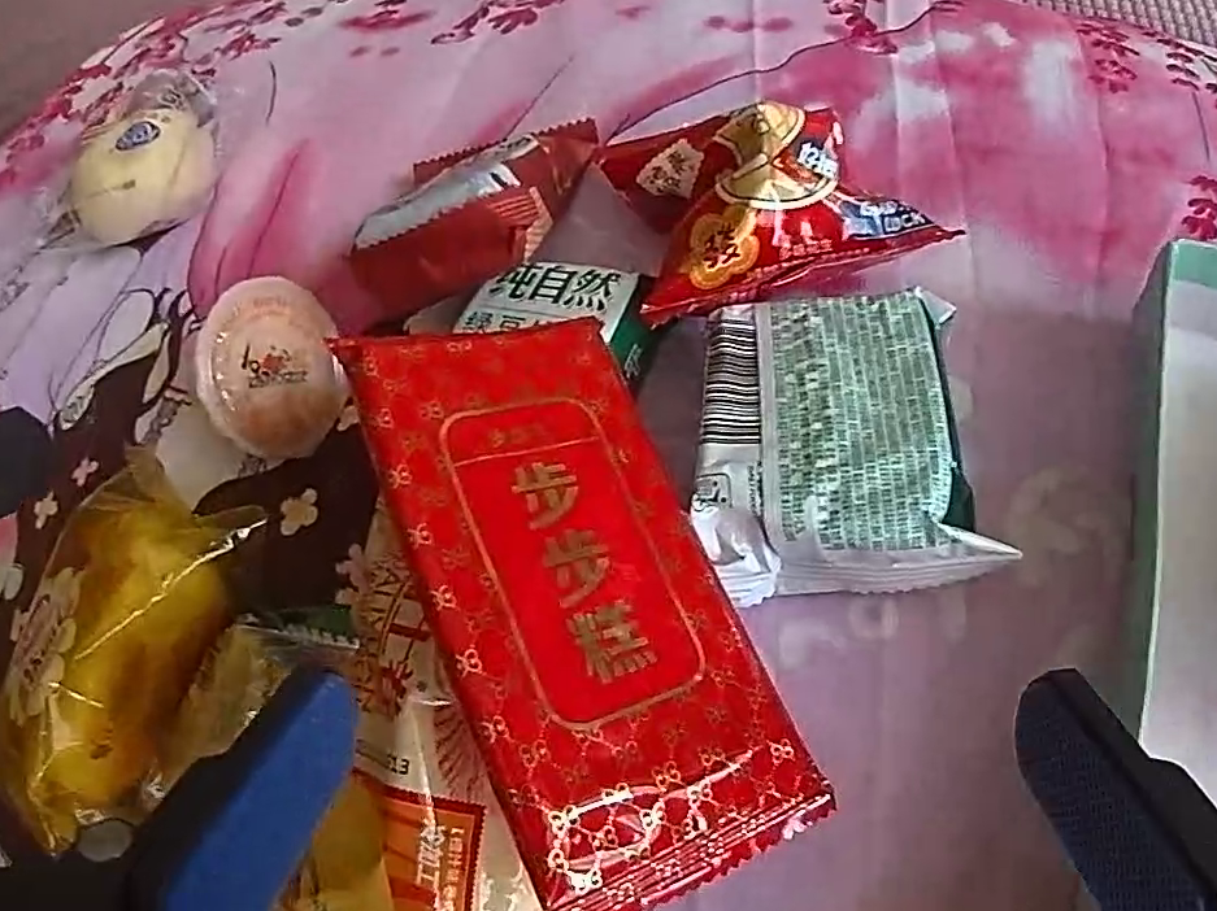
| est. distance the red packet at x=647, y=755 to the pale green packet at x=828, y=474 (millimetres) | 61 |
| camera depth of the pale green packet at x=828, y=474 (millimetres) | 148 |
| width across the pale green packet at x=828, y=474 (millimetres) | 51 |
